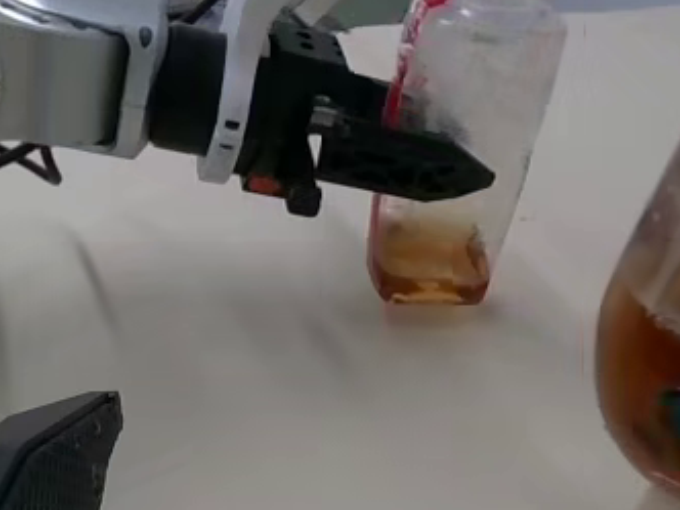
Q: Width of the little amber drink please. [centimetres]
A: 5.7
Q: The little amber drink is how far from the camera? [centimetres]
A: 38.7
